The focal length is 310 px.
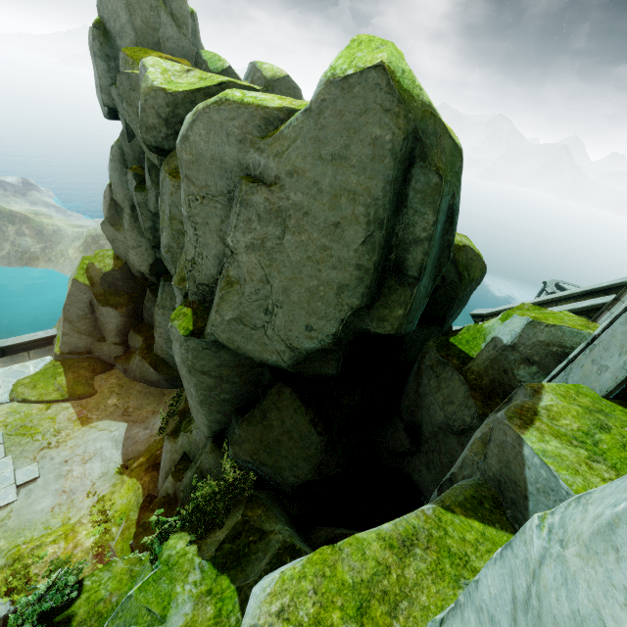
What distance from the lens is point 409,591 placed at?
239cm

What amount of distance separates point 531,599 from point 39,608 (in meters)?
7.94

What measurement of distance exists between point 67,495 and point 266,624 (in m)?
17.3

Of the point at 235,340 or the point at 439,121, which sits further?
the point at 235,340

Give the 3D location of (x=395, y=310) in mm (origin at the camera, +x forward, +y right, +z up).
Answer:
(5738, 1497, 63)

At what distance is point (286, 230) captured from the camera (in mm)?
5141

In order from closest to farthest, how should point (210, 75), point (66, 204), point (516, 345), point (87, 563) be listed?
point (516, 345), point (87, 563), point (210, 75), point (66, 204)

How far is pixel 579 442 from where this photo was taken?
3371 mm

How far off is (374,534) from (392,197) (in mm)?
4166

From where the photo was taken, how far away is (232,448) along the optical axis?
758 cm

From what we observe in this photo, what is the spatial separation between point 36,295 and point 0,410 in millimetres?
34628

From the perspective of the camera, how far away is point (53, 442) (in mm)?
15719

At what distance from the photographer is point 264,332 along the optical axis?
6082 millimetres

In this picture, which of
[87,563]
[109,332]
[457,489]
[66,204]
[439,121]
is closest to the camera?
[457,489]

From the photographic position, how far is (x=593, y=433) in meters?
3.51

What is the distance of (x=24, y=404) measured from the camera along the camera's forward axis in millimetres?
17031

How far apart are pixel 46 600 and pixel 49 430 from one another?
1389 cm

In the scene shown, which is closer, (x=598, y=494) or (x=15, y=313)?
(x=598, y=494)

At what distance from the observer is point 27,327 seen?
4025 centimetres

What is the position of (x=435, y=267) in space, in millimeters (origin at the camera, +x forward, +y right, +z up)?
(6148, 2392, 893)

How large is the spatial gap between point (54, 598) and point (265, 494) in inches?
161

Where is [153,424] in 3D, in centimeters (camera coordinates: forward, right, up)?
(1681, -859, -596)

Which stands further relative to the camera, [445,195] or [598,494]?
[445,195]
